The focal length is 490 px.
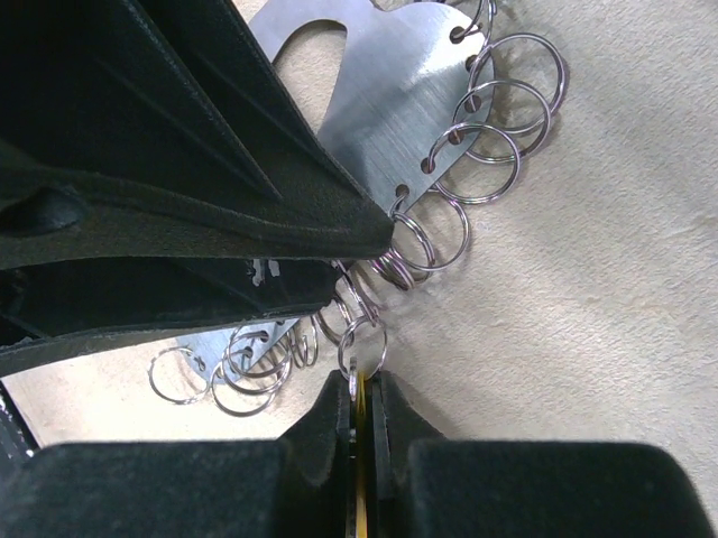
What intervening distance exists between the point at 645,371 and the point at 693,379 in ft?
0.03

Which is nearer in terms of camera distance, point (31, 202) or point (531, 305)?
point (31, 202)

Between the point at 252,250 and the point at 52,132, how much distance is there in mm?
35

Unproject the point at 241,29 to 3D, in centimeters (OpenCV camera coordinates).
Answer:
(-2.3, -4.8, 9.8)

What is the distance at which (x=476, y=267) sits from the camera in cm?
13.4

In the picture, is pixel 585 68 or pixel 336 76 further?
pixel 336 76

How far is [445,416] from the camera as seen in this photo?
146 millimetres

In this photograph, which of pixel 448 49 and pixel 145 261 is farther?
pixel 448 49

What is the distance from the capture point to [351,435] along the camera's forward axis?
88 millimetres

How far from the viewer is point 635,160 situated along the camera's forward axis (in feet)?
0.37

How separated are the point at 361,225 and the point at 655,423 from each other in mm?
89

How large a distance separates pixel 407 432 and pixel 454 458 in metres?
0.06

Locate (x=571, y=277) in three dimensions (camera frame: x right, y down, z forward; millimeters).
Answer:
(54, 2, 123)

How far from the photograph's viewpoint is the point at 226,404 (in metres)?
0.19

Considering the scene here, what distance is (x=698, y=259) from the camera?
4.32 inches

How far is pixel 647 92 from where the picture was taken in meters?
0.11

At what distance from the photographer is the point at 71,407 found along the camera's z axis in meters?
0.24
